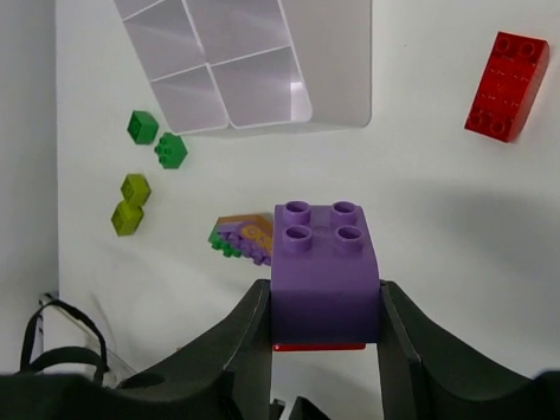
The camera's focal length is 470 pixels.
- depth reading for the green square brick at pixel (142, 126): 57.6 cm
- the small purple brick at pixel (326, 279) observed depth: 13.4 cm
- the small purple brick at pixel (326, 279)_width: 3.1 cm
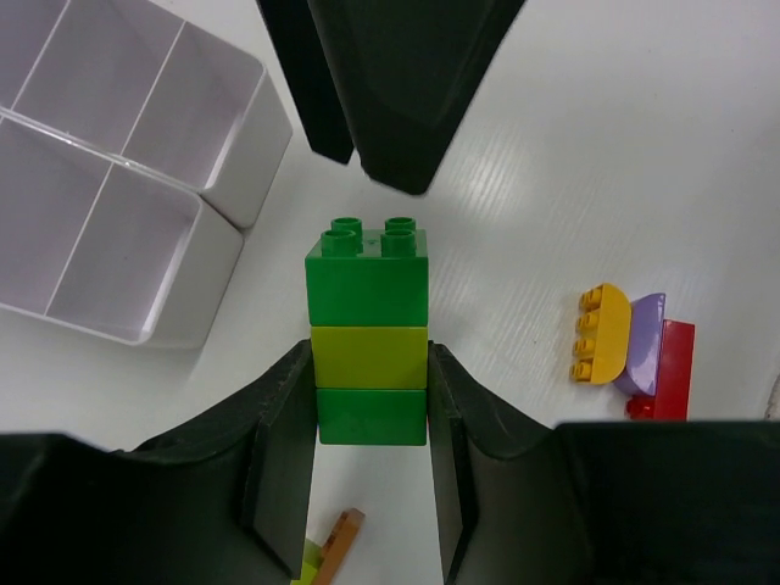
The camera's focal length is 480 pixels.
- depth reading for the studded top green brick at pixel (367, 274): 12.2 cm
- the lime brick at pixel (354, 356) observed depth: 13.1 cm
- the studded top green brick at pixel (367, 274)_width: 3.1 cm
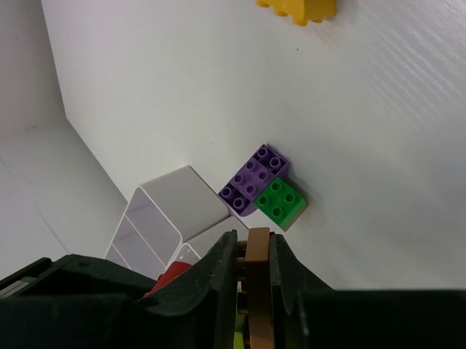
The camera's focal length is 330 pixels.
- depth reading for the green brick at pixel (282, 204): 27.5 cm
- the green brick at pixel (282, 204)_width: 3.6 cm
